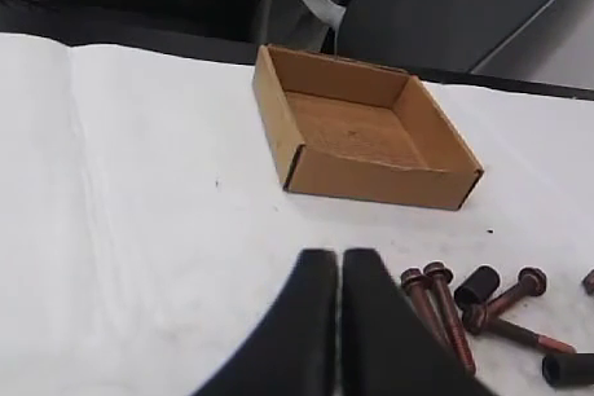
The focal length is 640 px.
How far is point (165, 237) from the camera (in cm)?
35.5
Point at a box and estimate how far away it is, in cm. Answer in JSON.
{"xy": [356, 131], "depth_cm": 54.1}
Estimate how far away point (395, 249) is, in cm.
41.9
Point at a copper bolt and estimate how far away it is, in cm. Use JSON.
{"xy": [413, 280], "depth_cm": 38.0}
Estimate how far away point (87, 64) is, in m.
0.484
